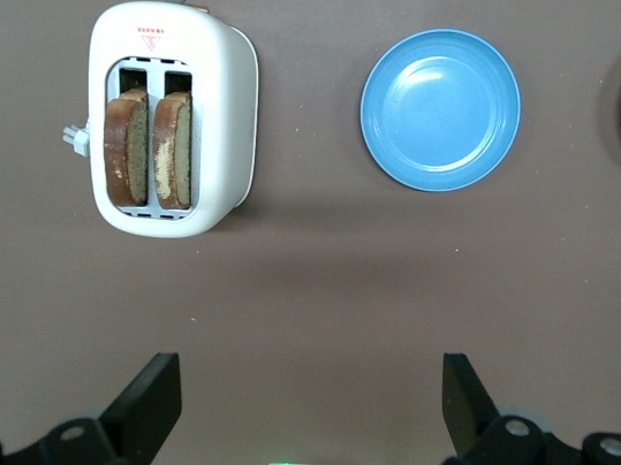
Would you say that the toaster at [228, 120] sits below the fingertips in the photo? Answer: No.
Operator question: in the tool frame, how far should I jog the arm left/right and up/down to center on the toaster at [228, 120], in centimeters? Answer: 9.8 centimeters to the left and 10.9 centimeters up.
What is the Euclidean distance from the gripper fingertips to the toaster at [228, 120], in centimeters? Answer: About 30.9 centimeters.
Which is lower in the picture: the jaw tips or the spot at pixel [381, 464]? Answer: The spot at pixel [381, 464].
